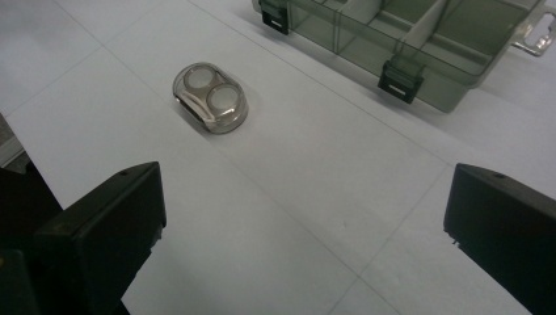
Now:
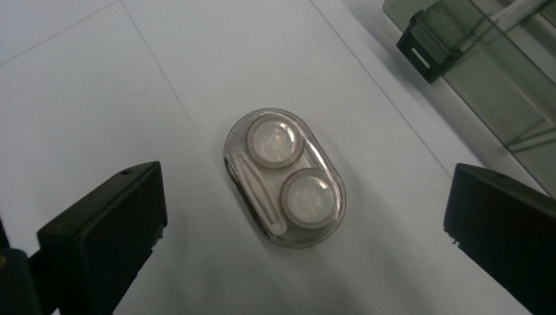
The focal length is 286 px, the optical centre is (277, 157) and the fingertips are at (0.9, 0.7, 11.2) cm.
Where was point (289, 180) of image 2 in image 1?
[210, 92]
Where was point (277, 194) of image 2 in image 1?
[205, 102]
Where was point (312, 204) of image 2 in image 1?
[226, 99]
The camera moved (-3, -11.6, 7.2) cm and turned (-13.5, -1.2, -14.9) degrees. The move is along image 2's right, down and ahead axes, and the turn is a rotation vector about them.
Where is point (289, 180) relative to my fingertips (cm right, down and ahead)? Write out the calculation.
In image 1: (210, 92)
Lens distortion: small
With the camera's turn undone = (210, 92) rotated by (13.5, 1.2, 14.9) degrees = (240, 0)
Disparity in y = 0 - 180 = -180 px
Pixels from centre = 0 - 157 = -157 px
Depth = (focal length * move down - pixels from centre * move ahead) / disparity = (286 * (-11.6) - (-157) * 7.2) / (-180) = (-3317.6 - (-1130.4)) / (-180) = -2187.2 / (-180) = 12.2 cm
Right of the camera = (x - centre x) * depth / focal length = (289 - 277) * 12.2 / 286 = 0.5 cm
Down from the camera = (y - centre y) * depth / focal length = (180 - 157) * 12.2 / 286 = 1.0 cm
Offset = (right, down, depth) - fingertips = (0.5, 1.0, 12.2) - (0.9, 0.7, 11.2) = (-0.4, 0.3, 1.0) cm
Between the fingers? maybe
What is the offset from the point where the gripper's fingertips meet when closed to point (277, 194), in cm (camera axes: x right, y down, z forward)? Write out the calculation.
In image 1: (205, 102)
Lens distortion: small
With the camera's turn undone = (205, 102) rotated by (13.5, 1.2, 14.9) degrees = (233, 11)
Disparity in y = 11 - 194 = -183 px
Pixels from centre = 11 - 157 = -146 px
Depth = (focal length * move down - pixels from centre * move ahead) / disparity = (286 * (-11.6) - (-146) * 7.2) / (-183) = (-3317.6 - (-1051.2)) / (-183) = -2266.4 / (-183) = 12.4 cm
Right of the camera = (x - centre x) * depth / focal length = (277 - 277) * 12.4 / 286 = 0.0 cm
Down from the camera = (y - centre y) * depth / focal length = (194 - 157) * 12.4 / 286 = 1.6 cm
Offset = (right, down, depth) - fingertips = (0.0, 1.6, 12.4) - (0.9, 0.7, 11.2) = (-0.9, 0.9, 1.2) cm
Between the fingers? maybe
